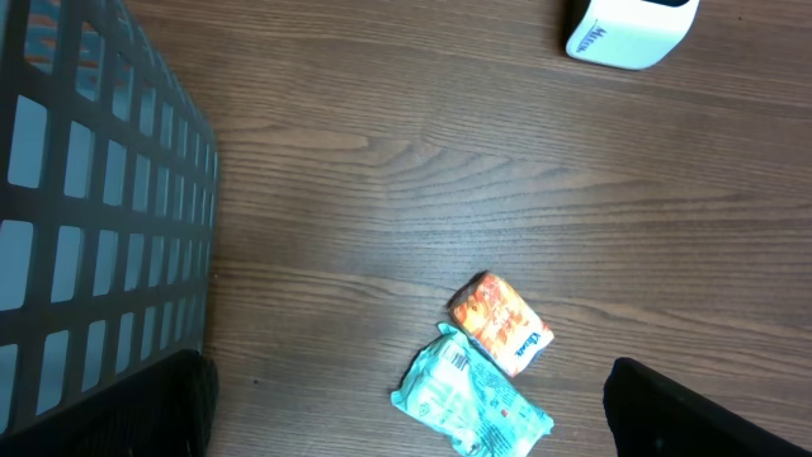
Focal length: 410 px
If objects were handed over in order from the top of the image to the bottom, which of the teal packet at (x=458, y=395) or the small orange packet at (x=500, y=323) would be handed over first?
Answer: The small orange packet.
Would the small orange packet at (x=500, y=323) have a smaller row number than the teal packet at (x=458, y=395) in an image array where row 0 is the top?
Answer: Yes.
